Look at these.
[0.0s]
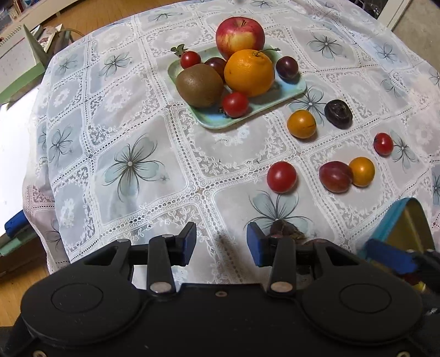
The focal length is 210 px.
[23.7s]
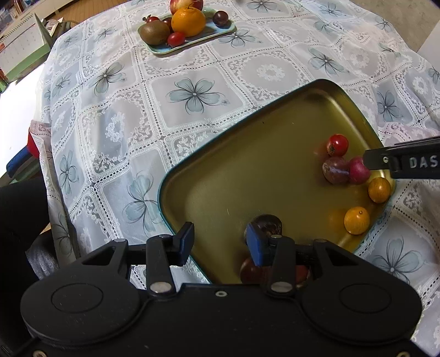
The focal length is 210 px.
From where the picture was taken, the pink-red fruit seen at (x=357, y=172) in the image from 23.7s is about 22.6 cm away.
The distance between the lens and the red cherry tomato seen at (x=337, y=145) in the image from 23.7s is 23.7 cm.
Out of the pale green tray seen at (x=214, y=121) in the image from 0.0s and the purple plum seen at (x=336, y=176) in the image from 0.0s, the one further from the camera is the pale green tray.
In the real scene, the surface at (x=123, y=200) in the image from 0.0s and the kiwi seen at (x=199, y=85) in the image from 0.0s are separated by 15.8 cm, point to point.
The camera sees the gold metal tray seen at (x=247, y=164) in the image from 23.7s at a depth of 24.7 cm.
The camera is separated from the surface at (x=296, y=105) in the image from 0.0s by 26.9 cm.
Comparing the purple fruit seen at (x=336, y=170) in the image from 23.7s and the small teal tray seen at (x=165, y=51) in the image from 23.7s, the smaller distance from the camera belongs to the purple fruit.
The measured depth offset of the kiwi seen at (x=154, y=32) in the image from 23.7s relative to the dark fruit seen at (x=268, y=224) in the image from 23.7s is 7.9 cm.
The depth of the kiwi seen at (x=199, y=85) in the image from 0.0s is 22.3 cm.
